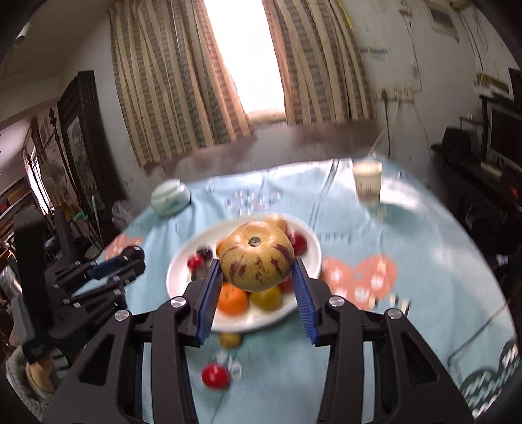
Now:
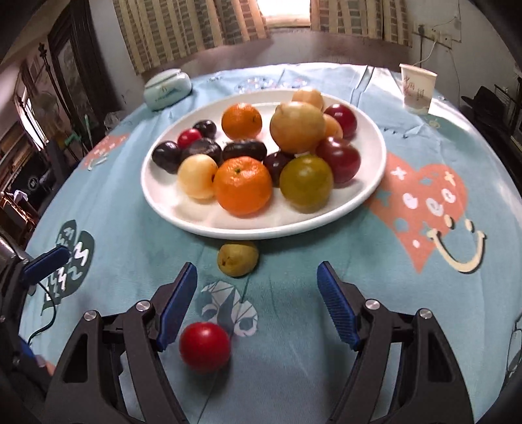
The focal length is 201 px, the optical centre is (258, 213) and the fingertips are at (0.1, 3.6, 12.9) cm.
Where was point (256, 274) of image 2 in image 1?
[240, 348]
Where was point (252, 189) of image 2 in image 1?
[235, 303]
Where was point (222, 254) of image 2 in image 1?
[220, 337]
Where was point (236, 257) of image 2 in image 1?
[228, 338]
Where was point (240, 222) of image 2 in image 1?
[230, 320]
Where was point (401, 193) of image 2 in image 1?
[335, 290]
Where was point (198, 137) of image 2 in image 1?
[200, 263]
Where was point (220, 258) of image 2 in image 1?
[219, 339]
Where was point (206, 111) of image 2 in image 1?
[204, 237]
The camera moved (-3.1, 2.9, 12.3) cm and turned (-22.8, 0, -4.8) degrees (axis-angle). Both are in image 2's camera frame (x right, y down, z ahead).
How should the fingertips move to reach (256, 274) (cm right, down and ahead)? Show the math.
Match in image 1: (240, 348)
Lens distortion: too large to triangulate
Depth by eye: about 13.6 cm
Right of the camera: about -0.1 cm
Down from the camera: about 4.3 cm
From the fingertips = (right, down, depth) - fingertips = (-0.1, 4.3, 13.6) - (0.1, 3.6, 12.9) = (-0.2, 0.7, 0.7) cm
Between the fingers? yes
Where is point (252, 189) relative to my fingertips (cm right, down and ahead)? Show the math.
Match in image 1: (235, 303)
Lens distortion: too large to triangulate
Depth by eye: about 14.1 cm
Right of the camera = (x - centre x) * depth / focal length = (252 - 258) * 14.1 / 201 = -0.4 cm
Down from the camera = (y - centre y) * depth / focal length = (189 - 213) * 14.1 / 201 = -1.7 cm
From the fingertips = (right, down, depth) - fingertips = (-0.4, -1.7, 14.1) - (0.1, 3.6, 12.9) = (-0.5, -5.3, 1.2) cm
Between the fingers? no
